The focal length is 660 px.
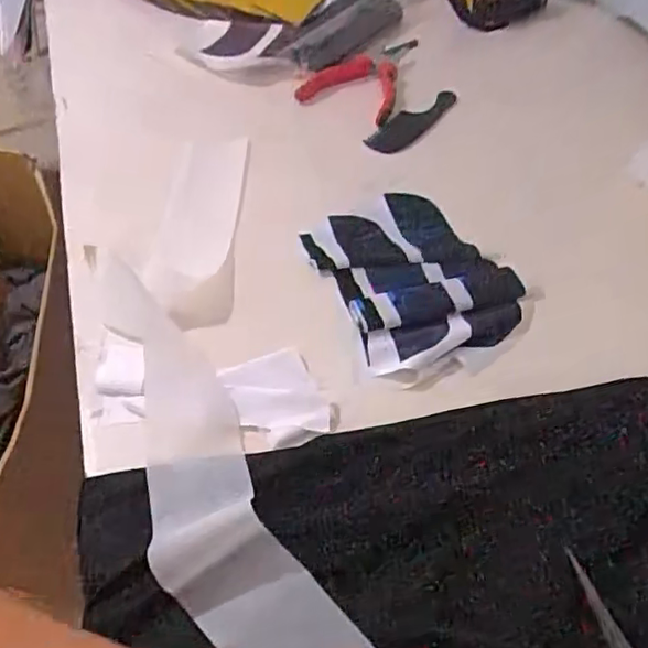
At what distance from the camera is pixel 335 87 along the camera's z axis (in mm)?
790

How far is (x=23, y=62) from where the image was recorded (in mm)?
1313

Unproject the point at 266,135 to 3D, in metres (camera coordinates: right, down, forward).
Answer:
(-0.076, -0.248, 0.861)

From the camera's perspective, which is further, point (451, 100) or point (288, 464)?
point (451, 100)

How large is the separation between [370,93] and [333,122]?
5.9 cm

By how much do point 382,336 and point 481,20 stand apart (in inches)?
27.72

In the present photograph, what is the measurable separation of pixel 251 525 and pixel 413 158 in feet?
1.62

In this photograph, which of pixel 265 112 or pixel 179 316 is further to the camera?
pixel 265 112

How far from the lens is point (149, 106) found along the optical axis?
38.12 inches

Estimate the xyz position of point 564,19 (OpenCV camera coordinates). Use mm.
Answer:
(371, -469, 1009)

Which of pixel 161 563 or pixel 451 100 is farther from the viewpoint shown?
pixel 451 100

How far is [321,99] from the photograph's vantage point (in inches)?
31.08

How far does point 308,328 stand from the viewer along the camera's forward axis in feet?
1.74

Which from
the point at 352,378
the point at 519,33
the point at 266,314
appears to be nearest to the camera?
the point at 352,378

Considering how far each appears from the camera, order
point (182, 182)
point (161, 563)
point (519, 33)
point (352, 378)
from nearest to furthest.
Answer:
point (161, 563), point (352, 378), point (519, 33), point (182, 182)

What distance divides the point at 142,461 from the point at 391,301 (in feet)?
0.77

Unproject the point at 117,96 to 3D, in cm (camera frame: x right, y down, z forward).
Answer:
(-31.4, -34.6, 99.5)

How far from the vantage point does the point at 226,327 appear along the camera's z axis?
53.4 cm

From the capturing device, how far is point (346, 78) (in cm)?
80.4

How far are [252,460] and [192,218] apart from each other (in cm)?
79.3

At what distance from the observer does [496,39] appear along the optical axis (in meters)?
0.99

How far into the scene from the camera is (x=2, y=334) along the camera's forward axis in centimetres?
101.8

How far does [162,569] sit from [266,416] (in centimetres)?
13.1
